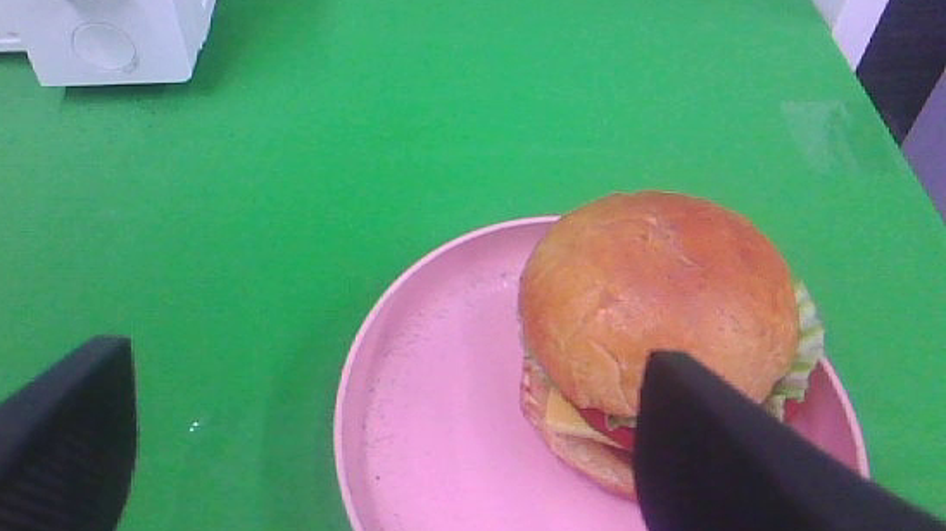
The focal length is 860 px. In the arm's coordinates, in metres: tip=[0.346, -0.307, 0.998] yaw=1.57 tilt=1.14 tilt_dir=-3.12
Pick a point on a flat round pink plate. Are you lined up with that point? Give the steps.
Flat round pink plate: pixel (447, 488)
Spot straight below the gripper: below the picture
Error right in the picture ≈ 0.017 m
Error up in the picture ≈ 0.096 m
Picture right, in the arm's axes = (cos(yaw), sin(yaw)) = (cos(1.57), sin(1.57)) = (0.001, 1.000)
Picture up, in the arm's axes = (-sin(yaw), cos(yaw)) = (-1.000, 0.001)
Move = error right × picture right + error up × picture up = 0.017 × (0.001, 1.000) + 0.096 × (-1.000, 0.001) = (-0.096, 0.017) m
Goal = tip + move = (0.346, -0.307) + (-0.096, 0.017) = (0.250, -0.290) m
Length of the move = √((-0.096)² + 0.017²) = 0.097 m
Lined up (within 0.02 m)? 0.097 ≥ 0.02, so no
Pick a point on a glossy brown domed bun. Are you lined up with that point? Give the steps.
Glossy brown domed bun: pixel (655, 297)
Spot straight below the gripper: below the picture
Error right in the picture ≈ 0.090 m
Error up in the picture ≈ 0.120 m
Picture right, in the arm's axes = (cos(yaw), sin(yaw)) = (cos(1.57), sin(1.57)) = (0.001, 1.000)
Picture up, in the arm's axes = (-sin(yaw), cos(yaw)) = (-1.000, 0.001)
Move = error right × picture right + error up × picture up = 0.090 × (0.001, 1.000) + 0.120 × (-1.000, 0.001) = (-0.120, 0.090) m
Goal = tip + move = (0.346, -0.307) + (-0.120, 0.090) = (0.226, -0.217) m
Length of the move = √((-0.120)² + 0.090²) = 0.150 m
Lined up (within 0.02 m)? 0.150 ≥ 0.02, so no
